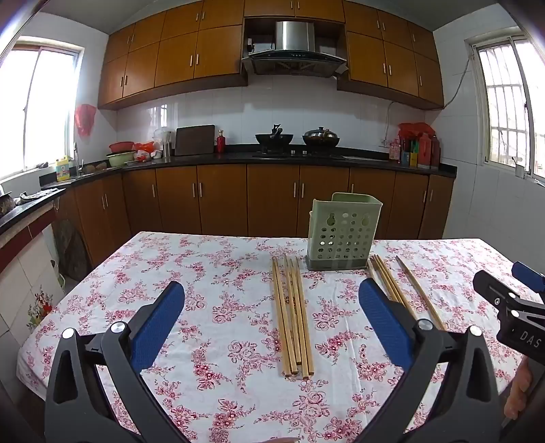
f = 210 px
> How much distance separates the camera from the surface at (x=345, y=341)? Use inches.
9.1 inches
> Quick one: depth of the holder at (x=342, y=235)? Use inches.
14.6 inches
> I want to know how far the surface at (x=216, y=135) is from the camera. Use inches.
74.0 inches
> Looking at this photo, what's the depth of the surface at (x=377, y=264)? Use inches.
15.7 inches
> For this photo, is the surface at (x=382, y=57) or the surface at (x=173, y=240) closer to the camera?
the surface at (x=173, y=240)
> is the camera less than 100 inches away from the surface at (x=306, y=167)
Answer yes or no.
yes
